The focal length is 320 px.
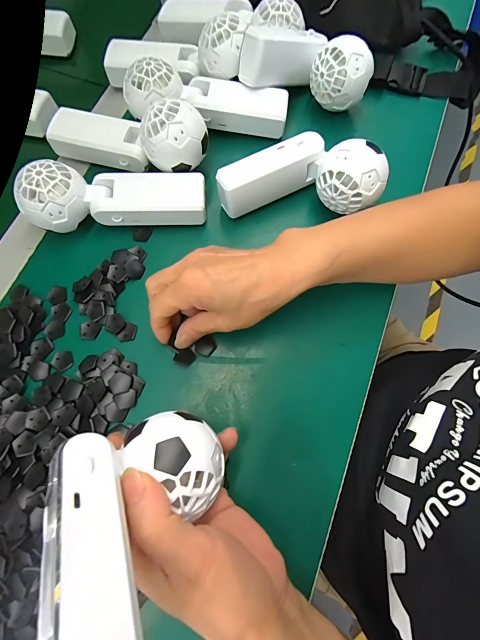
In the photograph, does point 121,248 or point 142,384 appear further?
point 121,248

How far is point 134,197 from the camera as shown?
0.992 feet

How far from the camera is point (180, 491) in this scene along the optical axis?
0.552 ft

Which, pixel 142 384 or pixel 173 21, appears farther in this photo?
pixel 173 21

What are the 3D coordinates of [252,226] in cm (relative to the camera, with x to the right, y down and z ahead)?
(1.3, -9.7, 33.2)

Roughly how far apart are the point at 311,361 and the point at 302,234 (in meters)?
0.111

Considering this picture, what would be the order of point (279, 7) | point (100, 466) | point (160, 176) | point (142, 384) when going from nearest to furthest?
point (100, 466)
point (142, 384)
point (160, 176)
point (279, 7)

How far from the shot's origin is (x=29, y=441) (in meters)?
0.261

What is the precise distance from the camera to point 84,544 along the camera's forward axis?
12.9 centimetres

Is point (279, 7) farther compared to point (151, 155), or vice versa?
point (279, 7)

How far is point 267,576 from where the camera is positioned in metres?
0.174

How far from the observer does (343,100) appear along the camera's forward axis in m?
0.342

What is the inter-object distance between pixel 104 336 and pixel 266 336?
149 mm

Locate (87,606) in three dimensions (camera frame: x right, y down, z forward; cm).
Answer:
(-5.3, 10.0, 11.2)

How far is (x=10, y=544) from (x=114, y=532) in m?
0.158

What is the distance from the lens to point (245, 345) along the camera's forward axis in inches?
11.52

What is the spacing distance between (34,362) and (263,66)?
359 millimetres

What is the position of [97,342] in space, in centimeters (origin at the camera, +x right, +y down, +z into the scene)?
(-13.0, 2.0, 29.5)

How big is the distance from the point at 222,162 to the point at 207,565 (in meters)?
0.365

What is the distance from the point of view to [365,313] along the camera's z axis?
285 millimetres

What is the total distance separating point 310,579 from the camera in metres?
0.220

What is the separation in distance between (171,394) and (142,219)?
17.0 cm

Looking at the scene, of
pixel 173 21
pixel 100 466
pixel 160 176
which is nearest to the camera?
pixel 100 466
